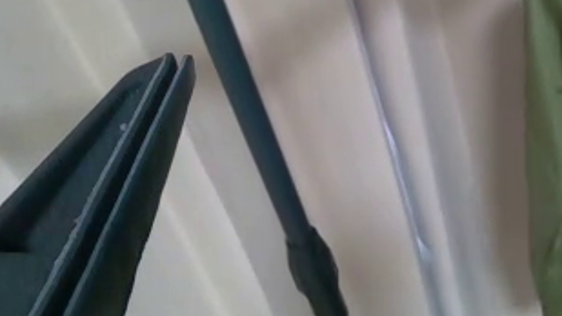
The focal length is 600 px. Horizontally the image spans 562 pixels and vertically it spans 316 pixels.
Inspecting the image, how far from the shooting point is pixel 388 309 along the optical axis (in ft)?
2.619

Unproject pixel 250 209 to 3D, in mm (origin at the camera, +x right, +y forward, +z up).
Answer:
(-31, 670, -55)

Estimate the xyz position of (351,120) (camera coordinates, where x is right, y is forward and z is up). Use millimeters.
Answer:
(76, 621, 40)

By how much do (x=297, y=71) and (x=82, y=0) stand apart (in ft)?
0.655

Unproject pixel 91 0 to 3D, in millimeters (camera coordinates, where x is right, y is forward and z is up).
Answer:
(-157, 511, 133)

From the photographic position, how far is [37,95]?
0.555 m

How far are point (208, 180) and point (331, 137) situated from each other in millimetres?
135

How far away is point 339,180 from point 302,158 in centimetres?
5.1

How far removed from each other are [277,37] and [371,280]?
14.23 inches

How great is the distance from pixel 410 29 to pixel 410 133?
0.122 meters

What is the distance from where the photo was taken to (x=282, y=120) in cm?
61.8

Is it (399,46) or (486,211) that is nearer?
(399,46)

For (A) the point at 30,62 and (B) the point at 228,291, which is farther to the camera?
(B) the point at 228,291

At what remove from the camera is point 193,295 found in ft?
2.362

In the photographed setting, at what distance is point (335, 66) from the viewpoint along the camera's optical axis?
0.580 metres

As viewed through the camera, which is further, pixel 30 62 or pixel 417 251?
pixel 417 251

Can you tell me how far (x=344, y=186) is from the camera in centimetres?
67.1

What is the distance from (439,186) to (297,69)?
0.806 ft

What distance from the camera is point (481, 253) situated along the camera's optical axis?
0.795 meters

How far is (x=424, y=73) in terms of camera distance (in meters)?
0.613

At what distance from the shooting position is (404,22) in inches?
22.49
